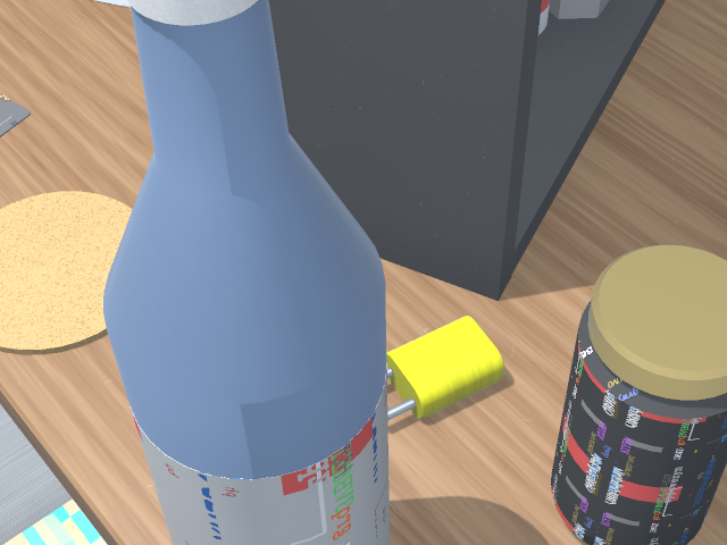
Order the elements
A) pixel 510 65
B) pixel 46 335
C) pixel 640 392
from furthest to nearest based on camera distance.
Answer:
pixel 46 335 > pixel 510 65 > pixel 640 392

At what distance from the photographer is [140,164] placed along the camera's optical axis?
2.026 ft

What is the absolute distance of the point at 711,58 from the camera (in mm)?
663

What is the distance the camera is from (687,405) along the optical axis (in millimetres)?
381

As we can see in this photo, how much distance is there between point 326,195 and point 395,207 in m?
0.248

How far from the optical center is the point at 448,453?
1.628 feet

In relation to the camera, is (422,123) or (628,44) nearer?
(422,123)

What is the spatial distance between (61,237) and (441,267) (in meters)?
0.188

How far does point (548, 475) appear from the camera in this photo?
1.601 ft

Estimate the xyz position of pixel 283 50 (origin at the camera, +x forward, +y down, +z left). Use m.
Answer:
(0.499, -0.095, 0.034)

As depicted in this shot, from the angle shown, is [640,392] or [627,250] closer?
[640,392]

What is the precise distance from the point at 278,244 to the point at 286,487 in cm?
8.2

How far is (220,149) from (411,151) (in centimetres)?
25.6

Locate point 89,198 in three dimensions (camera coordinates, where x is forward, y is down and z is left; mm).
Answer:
(596, -38, 140)

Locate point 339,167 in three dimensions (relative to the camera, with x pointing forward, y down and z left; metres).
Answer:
(0.536, -0.048, 0.011)

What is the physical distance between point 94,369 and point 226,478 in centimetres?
22.8

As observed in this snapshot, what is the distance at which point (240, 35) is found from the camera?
0.238 metres

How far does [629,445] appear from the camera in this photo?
40.0 centimetres

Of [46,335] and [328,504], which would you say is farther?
[46,335]

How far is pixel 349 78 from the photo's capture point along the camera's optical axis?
0.493 metres

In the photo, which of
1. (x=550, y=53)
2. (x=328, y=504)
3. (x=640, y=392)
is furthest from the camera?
(x=550, y=53)

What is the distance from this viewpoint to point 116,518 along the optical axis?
18.89 inches

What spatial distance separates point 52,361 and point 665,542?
27.8cm
